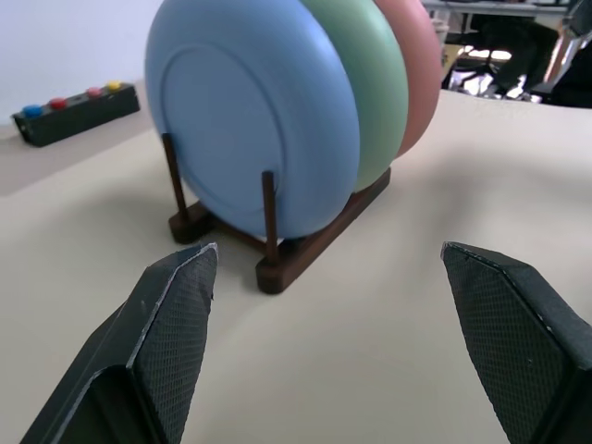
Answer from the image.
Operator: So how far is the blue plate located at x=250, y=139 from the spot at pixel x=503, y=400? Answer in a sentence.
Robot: In the real scene, the blue plate located at x=250, y=139 and the spot at pixel x=503, y=400 are separated by 0.200 meters, point to point.
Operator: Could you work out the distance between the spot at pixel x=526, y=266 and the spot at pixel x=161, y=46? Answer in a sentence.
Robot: In the real scene, the spot at pixel x=526, y=266 and the spot at pixel x=161, y=46 are separated by 0.246 meters, point to point.
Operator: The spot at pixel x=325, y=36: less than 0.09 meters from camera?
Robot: No.
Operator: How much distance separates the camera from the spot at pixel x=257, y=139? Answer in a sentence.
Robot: The image puts the spot at pixel x=257, y=139 at a depth of 0.232 meters.
